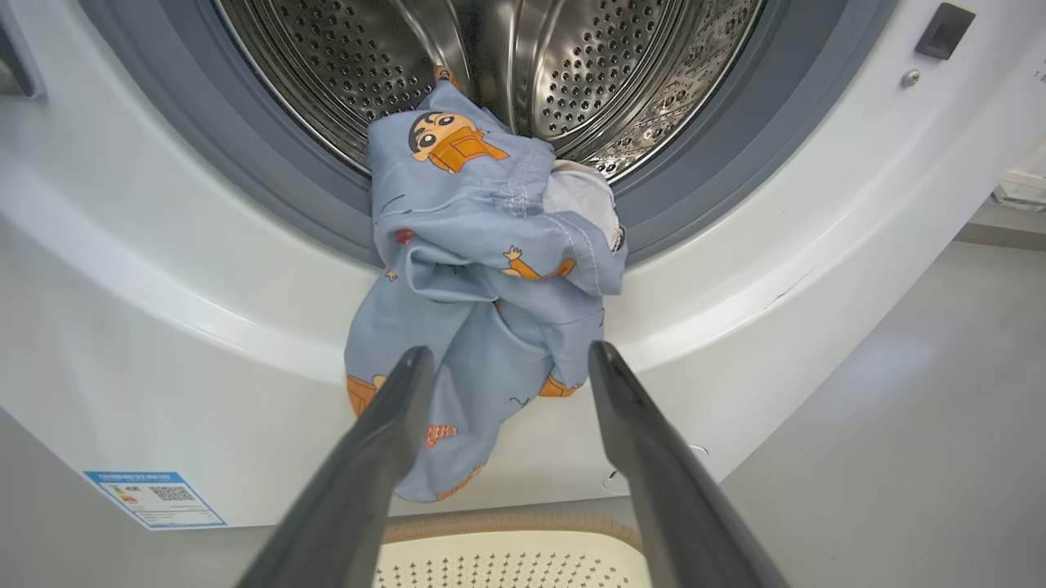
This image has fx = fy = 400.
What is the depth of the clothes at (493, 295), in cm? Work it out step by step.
Actual span: about 10.7 cm
Edge pixels: (374, 283), (603, 307)
Span in the image = sqrt((603 - 374)^2 + (307 - 283)^2) = 230 px
Distance from the camera = focal length * actual span / span in the image = 400 * 10.7 / 230 = 18.6 cm
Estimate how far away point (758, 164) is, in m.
0.210
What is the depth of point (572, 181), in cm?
22.0
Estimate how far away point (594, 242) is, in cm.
15.9
